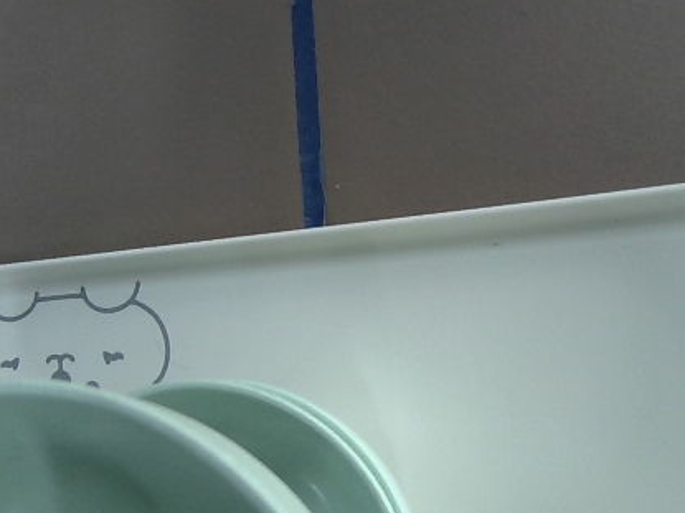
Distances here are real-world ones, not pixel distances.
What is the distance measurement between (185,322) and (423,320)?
4.09 inches

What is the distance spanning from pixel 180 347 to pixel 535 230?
0.507 feet

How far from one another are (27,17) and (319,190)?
18.3cm

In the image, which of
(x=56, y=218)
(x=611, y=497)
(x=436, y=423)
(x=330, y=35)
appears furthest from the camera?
(x=56, y=218)

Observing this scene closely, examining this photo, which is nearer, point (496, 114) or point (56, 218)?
point (496, 114)

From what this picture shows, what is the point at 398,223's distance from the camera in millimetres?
300

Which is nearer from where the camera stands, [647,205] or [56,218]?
[647,205]

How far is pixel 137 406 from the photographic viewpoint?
0.180 metres

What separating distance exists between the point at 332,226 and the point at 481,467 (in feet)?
0.359

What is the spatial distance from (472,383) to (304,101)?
0.137 meters

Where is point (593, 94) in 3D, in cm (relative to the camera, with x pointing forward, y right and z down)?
(29.3, 9.4, -6.0)

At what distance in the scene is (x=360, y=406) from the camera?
0.979ft

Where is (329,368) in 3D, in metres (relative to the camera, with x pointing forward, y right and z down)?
(0.305, -0.005, 0.045)

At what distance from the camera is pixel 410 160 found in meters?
0.310

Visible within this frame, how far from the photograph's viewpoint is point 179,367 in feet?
1.064

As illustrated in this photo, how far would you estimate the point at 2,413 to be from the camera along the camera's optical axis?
176mm

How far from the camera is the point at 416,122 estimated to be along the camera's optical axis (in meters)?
0.312

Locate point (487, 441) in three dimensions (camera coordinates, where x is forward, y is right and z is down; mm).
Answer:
(282, 54, 69)

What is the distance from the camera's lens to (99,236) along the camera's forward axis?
34.9cm

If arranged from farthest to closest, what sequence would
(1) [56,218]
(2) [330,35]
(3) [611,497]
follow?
(1) [56,218] → (2) [330,35] → (3) [611,497]

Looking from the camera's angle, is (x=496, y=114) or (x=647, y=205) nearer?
(x=647, y=205)

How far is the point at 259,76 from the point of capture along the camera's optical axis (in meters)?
0.336

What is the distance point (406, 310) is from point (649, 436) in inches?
3.83
